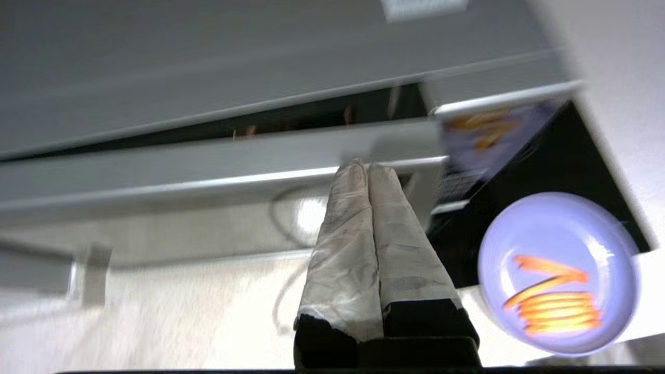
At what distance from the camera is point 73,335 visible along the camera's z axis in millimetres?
474

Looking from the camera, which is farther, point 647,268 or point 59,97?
point 647,268

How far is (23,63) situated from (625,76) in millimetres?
808

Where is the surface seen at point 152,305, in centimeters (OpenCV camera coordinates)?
(-26.4, 16.4, 47.9)

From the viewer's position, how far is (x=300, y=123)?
236 millimetres

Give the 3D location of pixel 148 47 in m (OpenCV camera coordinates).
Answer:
(-0.149, -0.115, 0.266)

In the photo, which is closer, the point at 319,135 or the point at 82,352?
the point at 319,135

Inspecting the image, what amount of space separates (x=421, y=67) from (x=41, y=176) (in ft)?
0.901

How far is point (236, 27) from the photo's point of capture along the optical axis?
269mm

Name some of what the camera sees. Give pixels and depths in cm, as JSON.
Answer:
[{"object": "plate", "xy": [571, 233], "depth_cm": 45.5}, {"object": "microwave", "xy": [208, 68], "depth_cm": 25.3}]

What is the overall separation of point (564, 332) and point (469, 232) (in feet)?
0.543

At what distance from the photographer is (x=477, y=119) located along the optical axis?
9.87 inches

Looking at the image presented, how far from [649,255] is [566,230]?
0.406ft

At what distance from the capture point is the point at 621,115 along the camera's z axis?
546 millimetres

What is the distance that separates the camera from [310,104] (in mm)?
238

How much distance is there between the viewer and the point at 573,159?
51.4 cm

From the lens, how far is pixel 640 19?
60.5 centimetres

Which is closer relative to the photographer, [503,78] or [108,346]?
[503,78]
